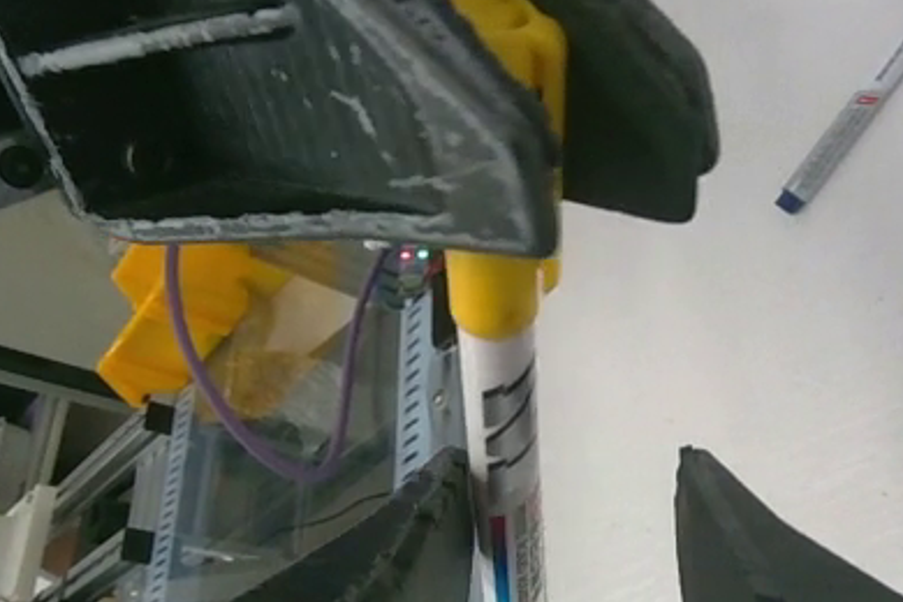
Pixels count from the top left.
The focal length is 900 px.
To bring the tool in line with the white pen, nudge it right.
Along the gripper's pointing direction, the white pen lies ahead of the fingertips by 217 mm.
